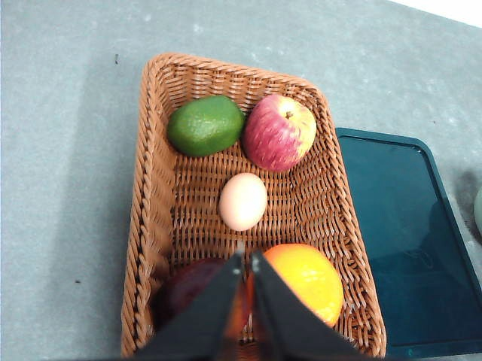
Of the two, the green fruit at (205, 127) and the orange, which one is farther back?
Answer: green fruit
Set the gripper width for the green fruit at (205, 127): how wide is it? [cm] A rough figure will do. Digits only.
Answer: 5
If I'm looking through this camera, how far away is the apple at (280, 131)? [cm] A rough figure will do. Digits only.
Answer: 32
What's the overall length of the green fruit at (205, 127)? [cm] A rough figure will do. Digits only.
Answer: 8
